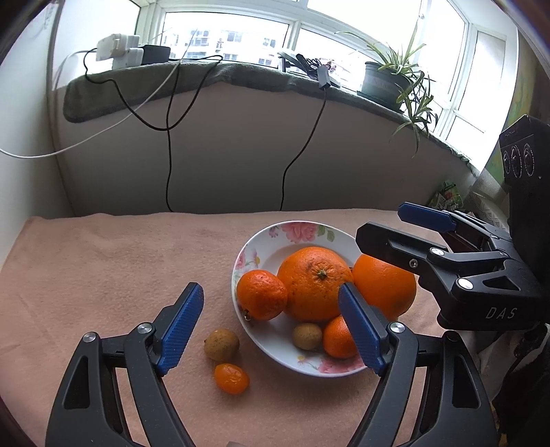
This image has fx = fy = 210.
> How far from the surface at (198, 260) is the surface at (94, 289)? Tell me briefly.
The distance separating the surface at (94, 289) and the surface at (198, 260) is roughly 127 millimeters.
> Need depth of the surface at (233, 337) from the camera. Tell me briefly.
Relative to the camera, the surface at (233, 337) sits at a depth of 151 millimeters.
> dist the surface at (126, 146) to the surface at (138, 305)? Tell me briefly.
A string stretched from the surface at (126, 146) to the surface at (138, 305) would measure 286 millimeters.
